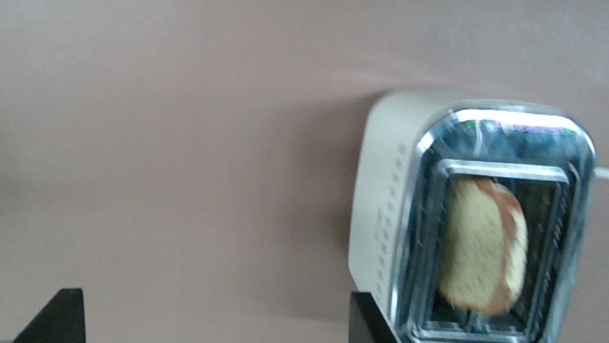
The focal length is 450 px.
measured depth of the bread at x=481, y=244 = 356 millimeters
